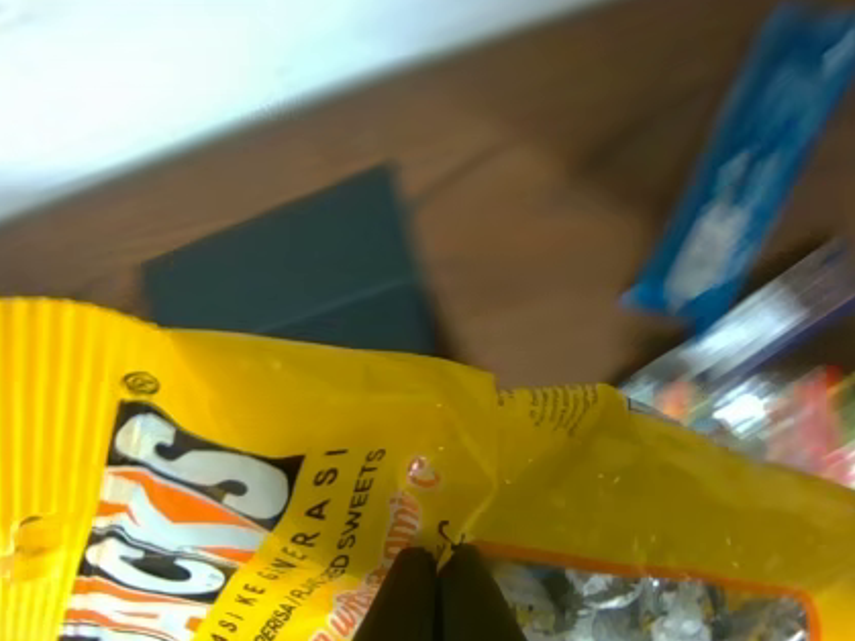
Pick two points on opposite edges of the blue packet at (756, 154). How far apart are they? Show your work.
Actual size ≈ 4.3 cm
Edges: (715, 132), (794, 174)
Size in the image = √((794 - 715)² + (174 - 132)²) = 89 px
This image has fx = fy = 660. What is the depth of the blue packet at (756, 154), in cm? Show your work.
Distance = focal length · actual size / size in the image = 660 · 4.3 / 89 = 31.9 cm
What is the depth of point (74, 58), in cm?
39.3
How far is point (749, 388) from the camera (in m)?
0.318
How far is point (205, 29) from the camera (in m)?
0.391
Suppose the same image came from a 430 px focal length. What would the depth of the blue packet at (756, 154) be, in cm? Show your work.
Distance = focal length · actual size / size in the image = 430 · 4.3 / 89 = 20.8 cm
